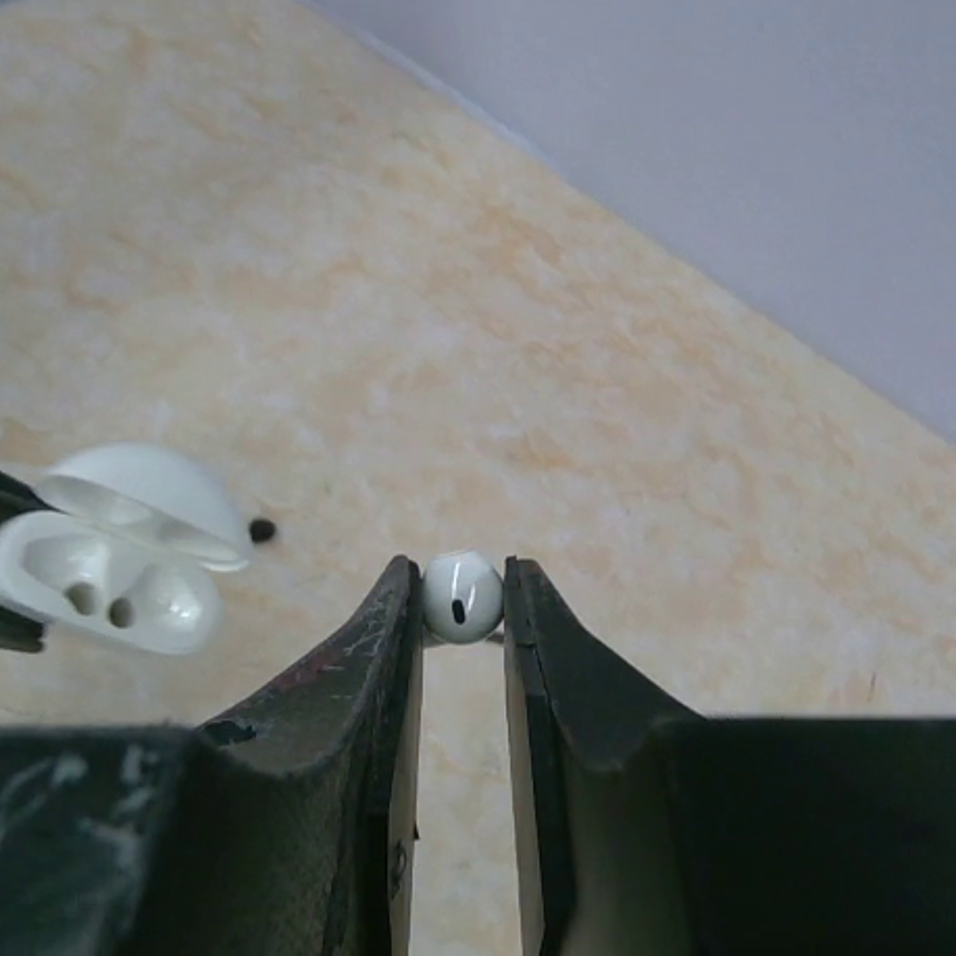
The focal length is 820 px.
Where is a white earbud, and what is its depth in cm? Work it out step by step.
Position in the image: (463, 586)
Opposite edges: (463, 552), (463, 642)
Size in the image = 642 - 552 = 90 px
Actual size ~ 1.6 cm
Depth = focal length * actual size / size in the image = 820 * 1.6 / 90 = 14.6 cm
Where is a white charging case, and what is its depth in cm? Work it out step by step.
Position in the image: (111, 565)
Opposite edges: (83, 629), (165, 449)
Size in the image = sqrt((165 - 83)**2 + (629 - 449)**2) = 198 px
Actual size ~ 4.1 cm
Depth = focal length * actual size / size in the image = 820 * 4.1 / 198 = 17.0 cm
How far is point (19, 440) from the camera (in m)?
0.470
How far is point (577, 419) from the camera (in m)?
0.576
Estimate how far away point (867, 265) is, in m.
0.607
